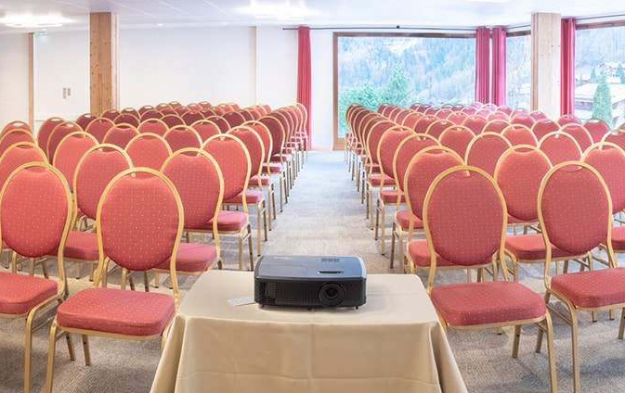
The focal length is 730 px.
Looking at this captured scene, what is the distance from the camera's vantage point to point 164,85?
798 inches

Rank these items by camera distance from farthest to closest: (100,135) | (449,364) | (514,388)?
(100,135) > (514,388) > (449,364)

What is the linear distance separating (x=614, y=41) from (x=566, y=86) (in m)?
1.44

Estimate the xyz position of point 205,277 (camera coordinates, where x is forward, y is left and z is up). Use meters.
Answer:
(2.79, 0.41, -0.31)

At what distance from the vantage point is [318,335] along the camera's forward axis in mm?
2318

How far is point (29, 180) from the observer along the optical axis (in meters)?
4.00

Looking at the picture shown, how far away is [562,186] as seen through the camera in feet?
13.6

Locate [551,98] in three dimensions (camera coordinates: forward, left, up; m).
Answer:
(15.65, -5.06, 2.08)

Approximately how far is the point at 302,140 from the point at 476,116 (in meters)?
4.77

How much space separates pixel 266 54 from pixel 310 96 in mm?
1622

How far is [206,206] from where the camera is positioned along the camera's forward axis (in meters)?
4.94

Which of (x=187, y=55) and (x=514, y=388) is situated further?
(x=187, y=55)

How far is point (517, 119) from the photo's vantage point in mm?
9892

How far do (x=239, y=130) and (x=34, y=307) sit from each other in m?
4.47

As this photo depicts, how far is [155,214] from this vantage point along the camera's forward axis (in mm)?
3793

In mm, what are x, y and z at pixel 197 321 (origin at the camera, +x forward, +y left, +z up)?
(2368, 373, -404)

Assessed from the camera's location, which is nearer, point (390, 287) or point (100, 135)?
point (390, 287)

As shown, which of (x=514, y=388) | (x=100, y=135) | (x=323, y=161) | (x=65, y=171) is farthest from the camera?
(x=323, y=161)

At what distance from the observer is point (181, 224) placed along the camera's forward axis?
12.5 feet

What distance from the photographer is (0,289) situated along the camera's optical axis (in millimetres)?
3630

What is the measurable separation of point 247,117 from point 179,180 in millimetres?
6344

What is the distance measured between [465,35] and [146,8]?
8.92 m
